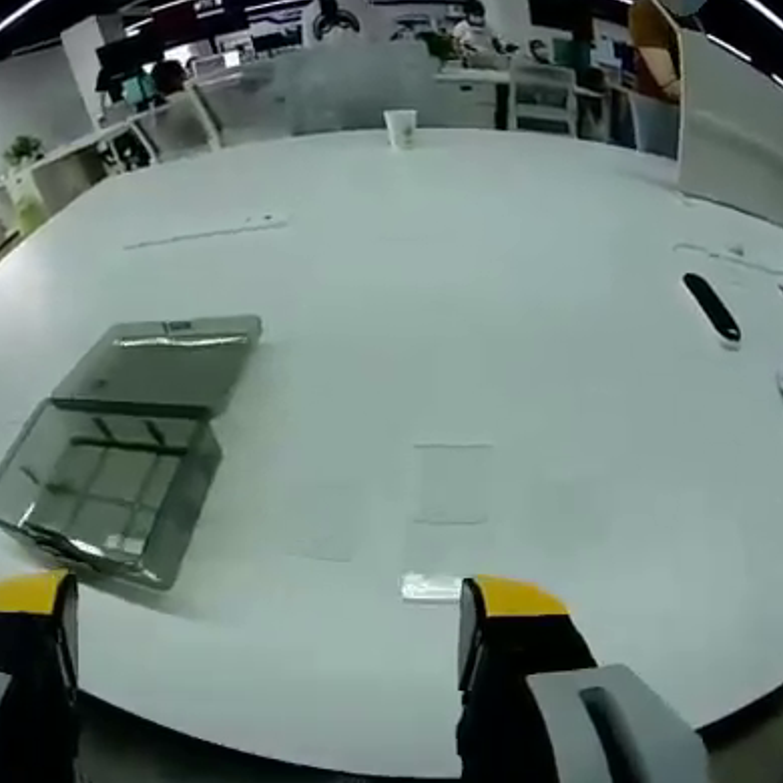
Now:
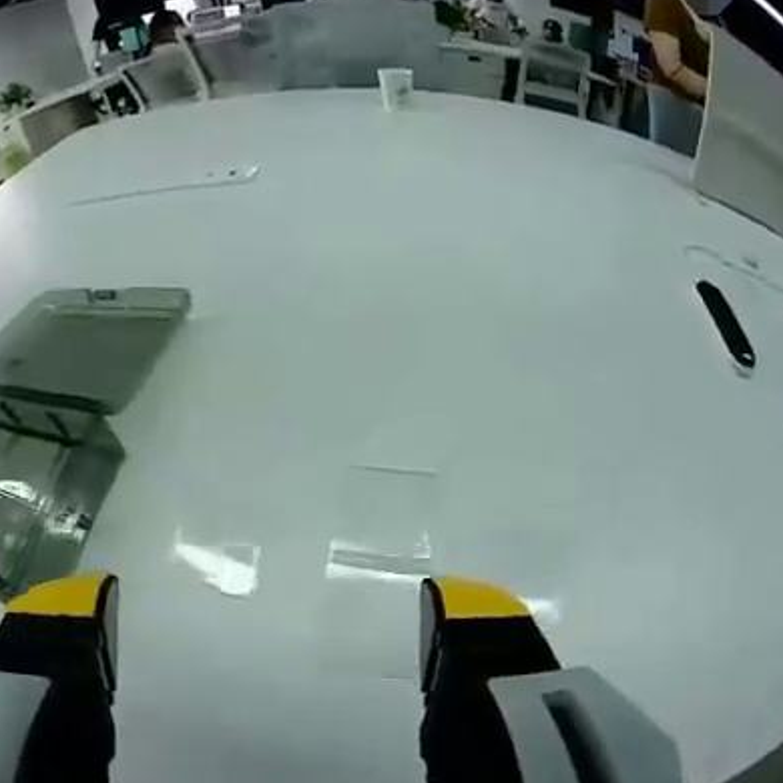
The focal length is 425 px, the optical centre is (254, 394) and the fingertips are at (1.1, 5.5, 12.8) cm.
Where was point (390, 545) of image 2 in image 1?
[456, 515]
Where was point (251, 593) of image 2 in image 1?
[345, 563]
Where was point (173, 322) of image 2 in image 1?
[249, 345]
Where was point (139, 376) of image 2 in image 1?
[230, 389]
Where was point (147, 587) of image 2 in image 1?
[253, 568]
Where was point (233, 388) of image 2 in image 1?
[309, 397]
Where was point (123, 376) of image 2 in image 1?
[213, 390]
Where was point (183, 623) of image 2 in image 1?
[289, 595]
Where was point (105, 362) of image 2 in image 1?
[192, 380]
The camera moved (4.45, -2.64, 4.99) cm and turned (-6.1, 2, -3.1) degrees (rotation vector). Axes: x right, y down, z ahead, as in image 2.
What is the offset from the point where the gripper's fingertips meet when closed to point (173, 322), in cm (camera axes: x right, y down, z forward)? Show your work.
In image 1: (249, 345)
Lens distortion: small
With the camera's turn undone = (249, 345) rotated by (6.1, -2, 3.1) degrees = (238, 298)
Shift in x = 238 - 173 = 65 px
Pixels from centre = 238 - 254 = -16 px
Depth = (focal length * move right - pixels from centre * move ahead) / shift = (425 * 4.45 - (-16) * 4.99) / 65 = (1891.25 - (-79.84)) / 65 = 1971.09 / 65 = 30.3 cm
Right of the camera = (x - centre x) * depth / focal length = (173 - 254) * 30.3 / 425 = -5.8 cm
Down from the camera = (y - centre y) * depth / focal length = (322 - 394) * 30.3 / 425 = -5.1 cm
From the fingertips = (right, down, depth) - fingertips = (-5.8, -5.1, 30.3) - (1.1, 5.5, 12.8) = (-6.9, -10.6, 17.5) cm
Would closing now pinch that exact spot? no
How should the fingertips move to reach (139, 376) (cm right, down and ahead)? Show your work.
In image 1: (230, 389)
Lens distortion: small
With the camera's turn undone = (230, 389) rotated by (6.1, -2, 3.1) degrees = (216, 342)
Shift in x = 216 - 139 = 77 px
Pixels from centre = 216 - 254 = -38 px
Depth = (focal length * move right - pixels from centre * move ahead) / shift = (425 * 4.45 - (-38) * 4.99) / 77 = (1891.25 - (-189.62)) / 77 = 2080.87 / 77 = 27.0 cm
Right of the camera: about -7.5 cm
Down from the camera: about -1.1 cm
From the fingertips = (right, down, depth) - fingertips = (-7.5, -1.1, 27.0) - (1.1, 5.5, 12.8) = (-8.6, -6.6, 14.2) cm
Would closing now pinch that exact spot? no
